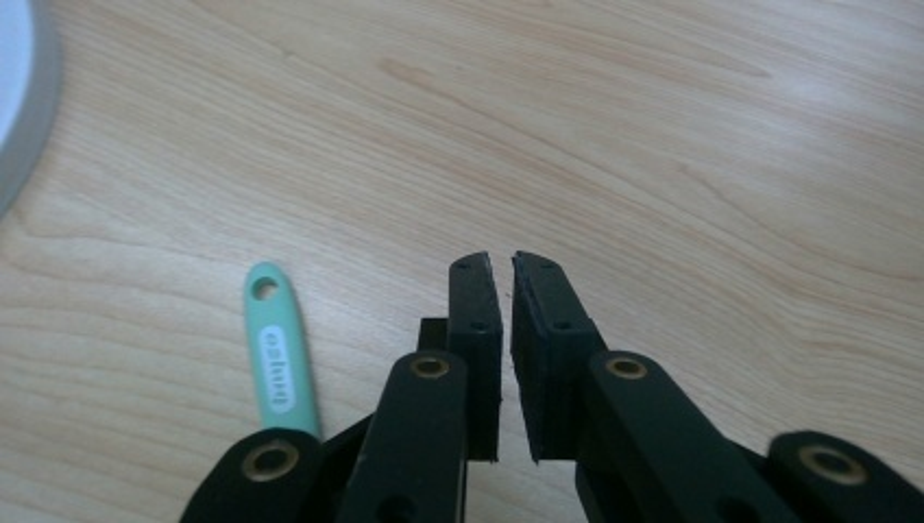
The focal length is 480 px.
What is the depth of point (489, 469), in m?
0.129
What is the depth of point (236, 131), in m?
0.163
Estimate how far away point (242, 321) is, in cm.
14.0
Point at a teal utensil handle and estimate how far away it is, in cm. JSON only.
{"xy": [280, 365], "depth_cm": 13.0}
